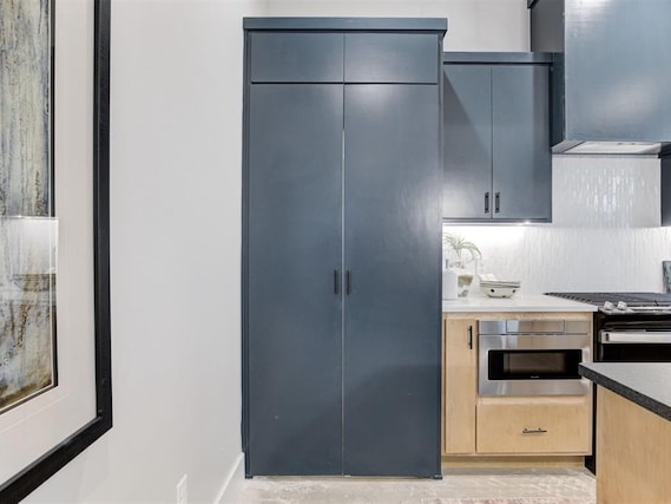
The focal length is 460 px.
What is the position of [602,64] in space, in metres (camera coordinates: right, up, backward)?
(1.47, 1.03, -2.52)

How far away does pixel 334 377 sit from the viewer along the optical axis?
235cm

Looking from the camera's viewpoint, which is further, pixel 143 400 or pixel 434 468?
pixel 434 468

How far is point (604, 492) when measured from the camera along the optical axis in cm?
107

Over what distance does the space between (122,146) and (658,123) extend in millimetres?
2738

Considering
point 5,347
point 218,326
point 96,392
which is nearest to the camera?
point 5,347

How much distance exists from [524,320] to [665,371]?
1.37m

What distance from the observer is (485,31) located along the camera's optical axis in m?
3.00

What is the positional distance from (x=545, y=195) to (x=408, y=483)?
5.86 feet

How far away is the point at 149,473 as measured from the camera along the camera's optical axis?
1.30m

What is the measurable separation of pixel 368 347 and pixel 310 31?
5.35 ft

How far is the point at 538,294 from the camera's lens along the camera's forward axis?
2.97 metres

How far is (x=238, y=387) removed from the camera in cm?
230

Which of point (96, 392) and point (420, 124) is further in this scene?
point (420, 124)

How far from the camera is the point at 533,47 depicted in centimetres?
294

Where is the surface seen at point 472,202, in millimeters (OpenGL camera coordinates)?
(814, 295, -2727)

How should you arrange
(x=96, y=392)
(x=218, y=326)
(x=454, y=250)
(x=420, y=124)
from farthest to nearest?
1. (x=454, y=250)
2. (x=420, y=124)
3. (x=218, y=326)
4. (x=96, y=392)

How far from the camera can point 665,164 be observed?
9.55 ft

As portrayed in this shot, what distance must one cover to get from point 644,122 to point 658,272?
1051 millimetres

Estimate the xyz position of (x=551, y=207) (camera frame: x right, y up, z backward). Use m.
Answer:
(1.29, 0.27, -2.72)

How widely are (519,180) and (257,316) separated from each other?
5.60ft

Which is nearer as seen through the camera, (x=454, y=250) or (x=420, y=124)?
(x=420, y=124)

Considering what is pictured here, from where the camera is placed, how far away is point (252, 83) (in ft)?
7.70
